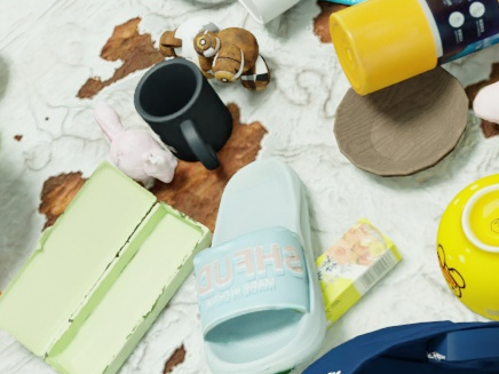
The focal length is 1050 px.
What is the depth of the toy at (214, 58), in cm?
103.1
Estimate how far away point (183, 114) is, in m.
0.96
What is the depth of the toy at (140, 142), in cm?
102.3
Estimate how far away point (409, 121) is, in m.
0.90
